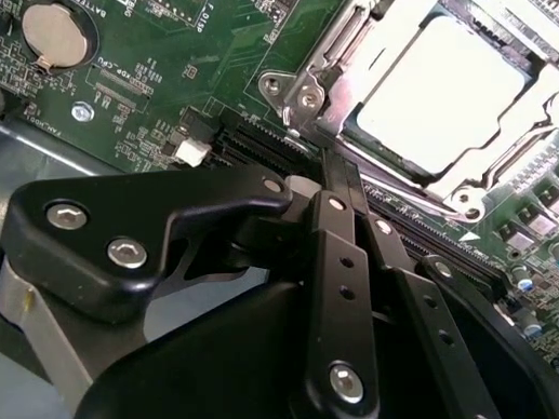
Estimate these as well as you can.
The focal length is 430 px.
The real-world distance between point x=298, y=243 and point x=324, y=308 is approximately 0.04 meters.
Of the two, point x=446, y=165 and point x=324, y=308, the one nearest the camera is point x=324, y=308.
The camera's distance to point x=434, y=142 comes out to 0.14 meters.
Looking through the camera, point x=415, y=269 is about 0.12 meters away.
The z-distance from the camera to point x=523, y=154 is 0.14 meters.
